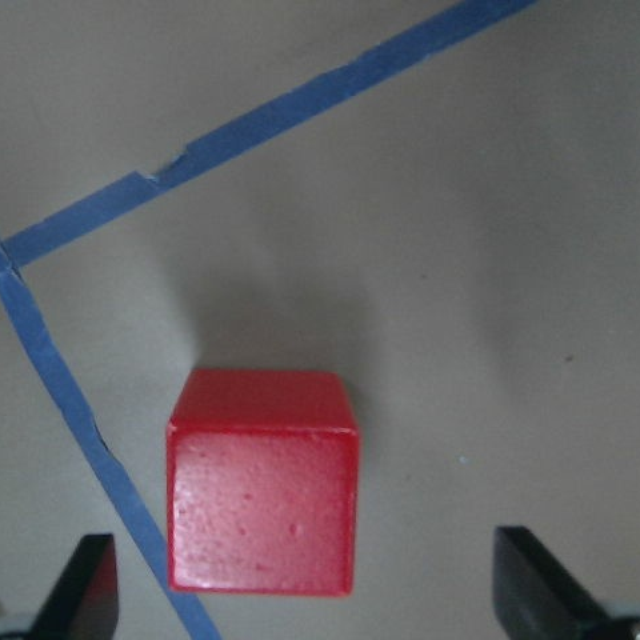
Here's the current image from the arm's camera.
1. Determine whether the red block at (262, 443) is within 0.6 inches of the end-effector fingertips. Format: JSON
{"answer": false}
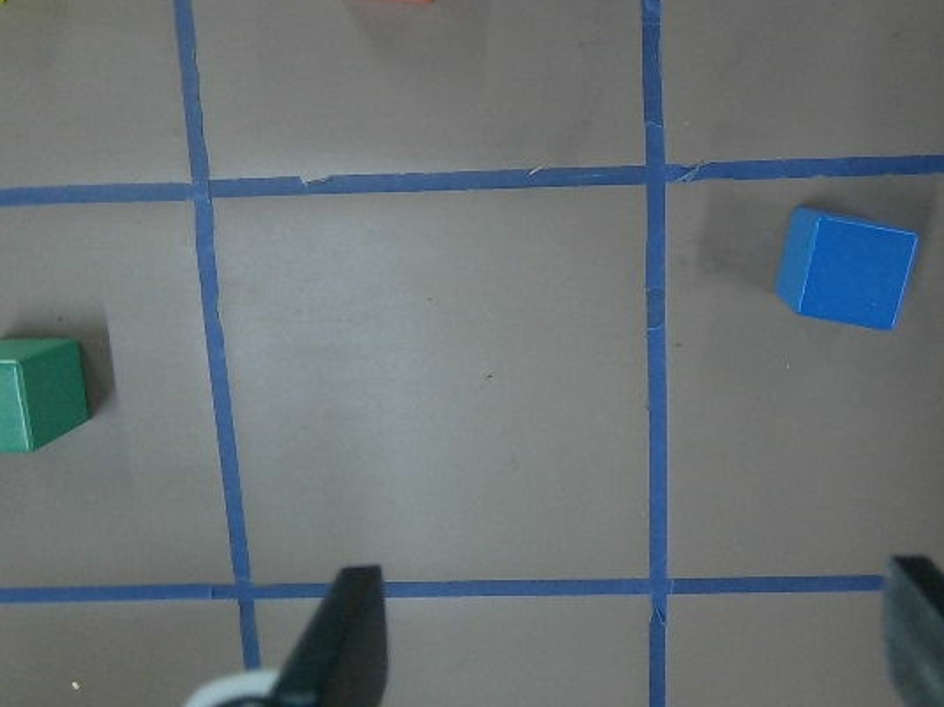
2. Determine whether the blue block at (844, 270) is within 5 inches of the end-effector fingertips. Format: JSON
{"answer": false}
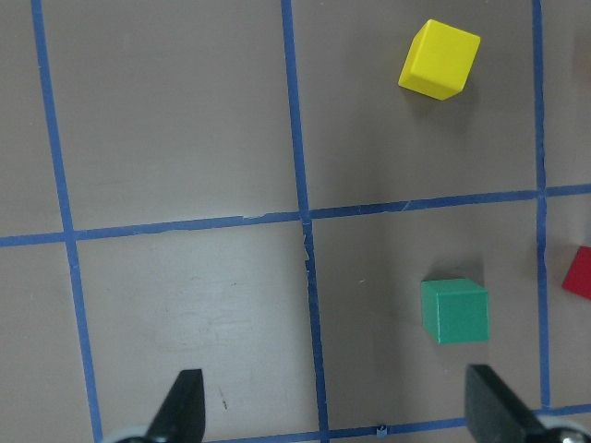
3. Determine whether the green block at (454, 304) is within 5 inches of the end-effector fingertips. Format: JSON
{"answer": false}
